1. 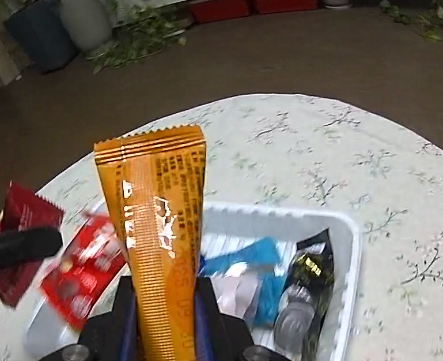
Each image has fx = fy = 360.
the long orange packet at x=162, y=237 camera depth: 4.3 inches.
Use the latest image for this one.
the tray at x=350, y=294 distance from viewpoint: 9.4 inches.
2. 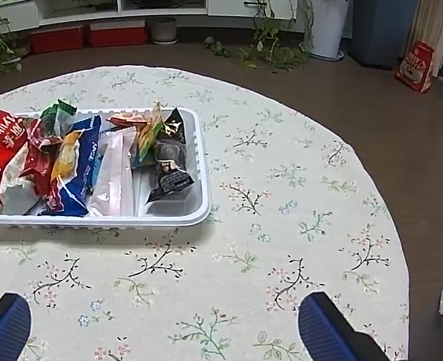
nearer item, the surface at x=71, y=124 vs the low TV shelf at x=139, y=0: The surface at x=71, y=124.
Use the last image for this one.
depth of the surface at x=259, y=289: 11.2 inches.
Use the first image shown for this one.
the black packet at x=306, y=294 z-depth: 9.6 inches.
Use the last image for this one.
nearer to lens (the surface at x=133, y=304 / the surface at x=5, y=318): The surface at x=5, y=318.
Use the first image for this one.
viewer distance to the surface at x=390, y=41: 53.7 inches.
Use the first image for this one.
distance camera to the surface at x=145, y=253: 4.2 inches.
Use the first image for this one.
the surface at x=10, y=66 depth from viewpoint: 97.8 inches.
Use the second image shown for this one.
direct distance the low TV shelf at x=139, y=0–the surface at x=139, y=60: 17.6 inches.
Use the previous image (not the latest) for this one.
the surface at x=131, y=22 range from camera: 71.9 inches.
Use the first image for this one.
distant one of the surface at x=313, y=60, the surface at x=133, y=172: The surface at x=313, y=60.
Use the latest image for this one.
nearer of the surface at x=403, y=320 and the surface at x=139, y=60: The surface at x=403, y=320.
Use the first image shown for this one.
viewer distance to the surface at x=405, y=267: 10.4 inches.
